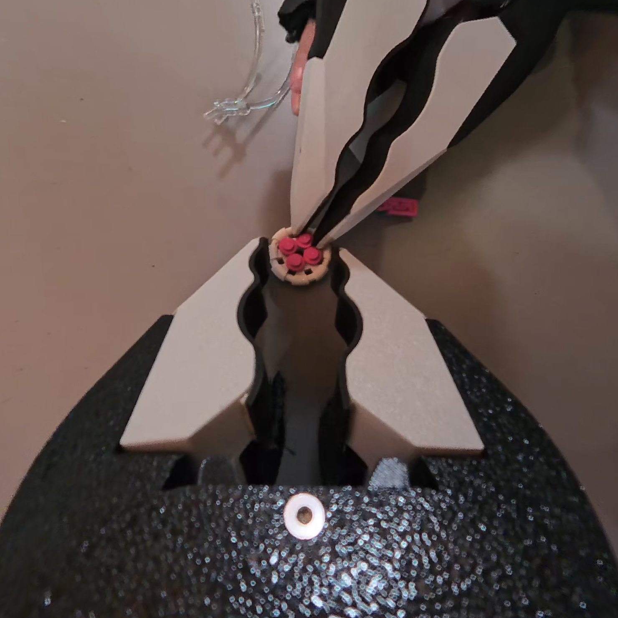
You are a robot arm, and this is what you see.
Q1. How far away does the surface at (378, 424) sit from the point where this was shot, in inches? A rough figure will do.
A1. 3 inches.

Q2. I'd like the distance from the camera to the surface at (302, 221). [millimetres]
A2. 137 millimetres from the camera.

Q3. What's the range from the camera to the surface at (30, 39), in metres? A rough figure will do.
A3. It's roughly 0.17 metres from the lens.

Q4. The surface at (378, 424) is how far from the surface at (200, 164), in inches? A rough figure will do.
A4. Roughly 6 inches in a straight line.

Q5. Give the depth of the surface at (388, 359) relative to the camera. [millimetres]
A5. Approximately 83 millimetres.

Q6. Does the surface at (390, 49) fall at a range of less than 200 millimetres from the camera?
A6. Yes.

